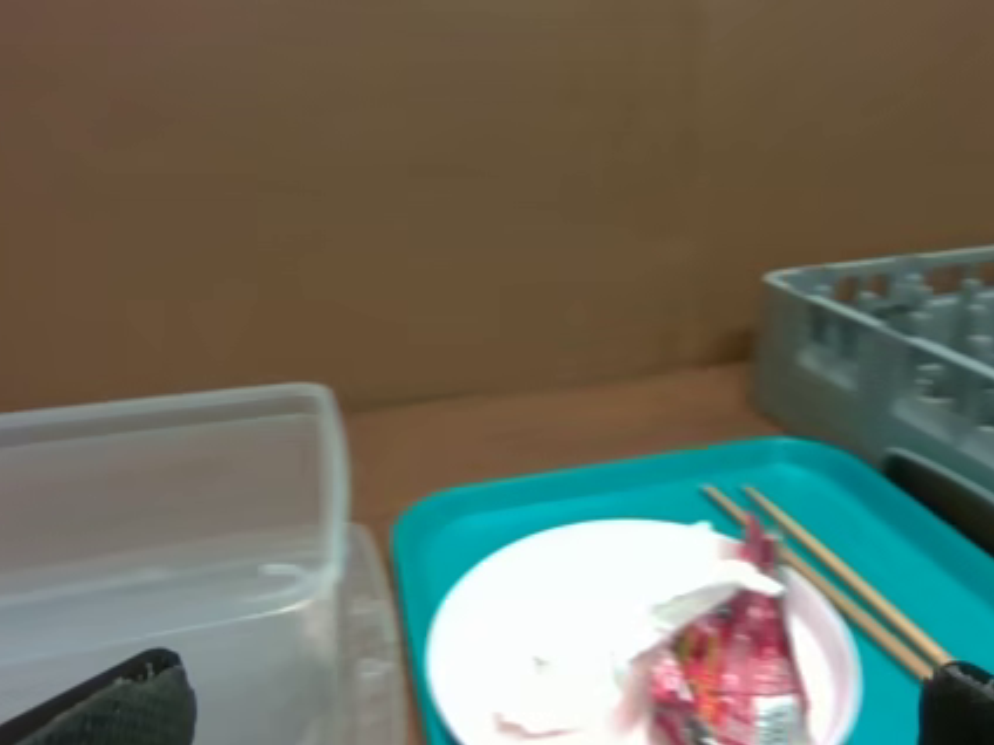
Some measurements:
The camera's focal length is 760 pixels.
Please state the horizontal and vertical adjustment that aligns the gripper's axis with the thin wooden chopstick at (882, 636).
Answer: 154 mm right; 178 mm down
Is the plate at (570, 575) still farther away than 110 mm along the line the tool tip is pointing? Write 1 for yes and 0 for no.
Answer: 1
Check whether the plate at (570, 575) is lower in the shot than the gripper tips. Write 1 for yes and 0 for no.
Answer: 0
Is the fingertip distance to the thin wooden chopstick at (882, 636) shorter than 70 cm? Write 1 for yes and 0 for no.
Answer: 1
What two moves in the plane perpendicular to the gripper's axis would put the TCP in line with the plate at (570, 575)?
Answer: 6 mm right; 174 mm down
